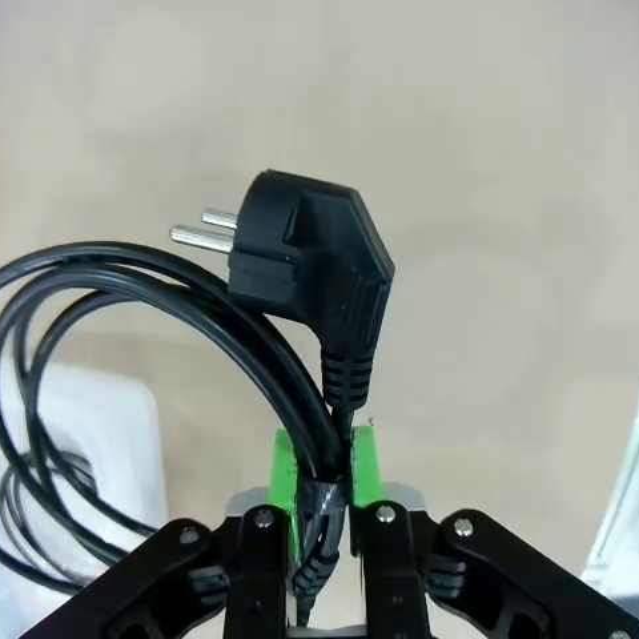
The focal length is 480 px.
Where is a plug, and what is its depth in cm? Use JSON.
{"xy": [309, 260], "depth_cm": 11.1}
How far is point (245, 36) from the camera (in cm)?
28.4
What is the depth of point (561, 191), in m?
0.29
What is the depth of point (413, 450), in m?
0.34
